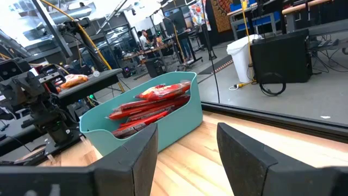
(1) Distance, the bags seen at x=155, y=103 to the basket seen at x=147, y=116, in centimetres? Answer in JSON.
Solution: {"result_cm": 4.0}
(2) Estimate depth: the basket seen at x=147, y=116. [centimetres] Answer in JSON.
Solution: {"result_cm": 39.4}
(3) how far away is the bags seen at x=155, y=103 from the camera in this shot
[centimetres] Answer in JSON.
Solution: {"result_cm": 41.7}
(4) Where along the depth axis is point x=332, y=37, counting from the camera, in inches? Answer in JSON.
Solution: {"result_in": 78.0}
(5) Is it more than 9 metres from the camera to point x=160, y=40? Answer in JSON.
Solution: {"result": false}
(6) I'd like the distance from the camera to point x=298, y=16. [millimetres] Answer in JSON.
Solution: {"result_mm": 2102}
